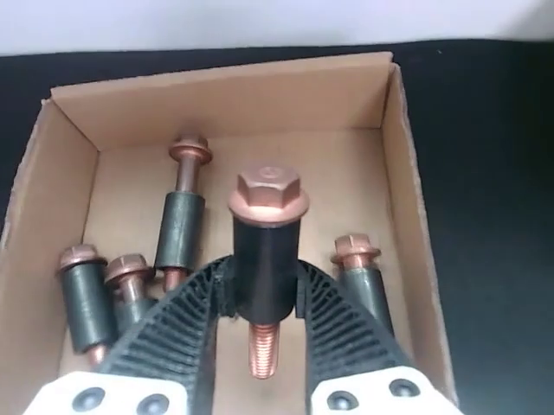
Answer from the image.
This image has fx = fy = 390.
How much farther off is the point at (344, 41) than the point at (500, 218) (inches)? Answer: approx. 2.1 in
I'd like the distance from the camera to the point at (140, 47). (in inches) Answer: approx. 10.1 in
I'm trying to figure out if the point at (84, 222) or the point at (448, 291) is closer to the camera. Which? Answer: the point at (448, 291)
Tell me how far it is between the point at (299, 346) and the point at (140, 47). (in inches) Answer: approx. 8.2 in
